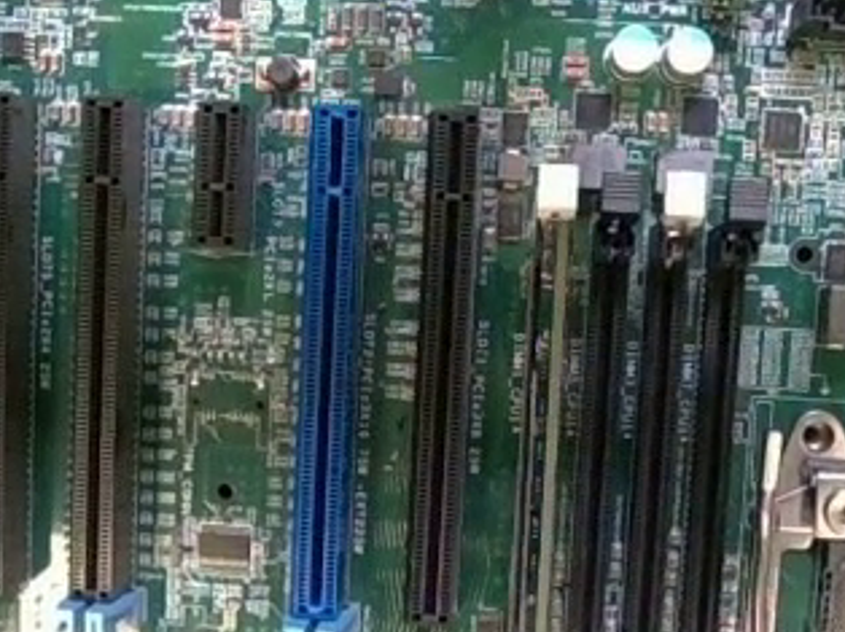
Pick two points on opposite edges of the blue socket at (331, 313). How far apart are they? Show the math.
True span ~ 8.9 cm
Edges: (316, 625), (342, 104)
Span in pixels = sqrt((342 - 316)**2 + (625 - 104)**2) = 522 px
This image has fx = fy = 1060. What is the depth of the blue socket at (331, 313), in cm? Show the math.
Distance = focal length * true span / span in pixels = 1060 * 8.9 / 522 = 18.1 cm
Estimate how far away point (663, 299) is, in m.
0.184
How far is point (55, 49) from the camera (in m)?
0.188
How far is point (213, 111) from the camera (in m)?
0.180
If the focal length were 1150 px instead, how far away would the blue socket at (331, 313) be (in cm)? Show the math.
Distance = focal length * true span / span in pixels = 1150 * 8.9 / 522 = 19.6 cm
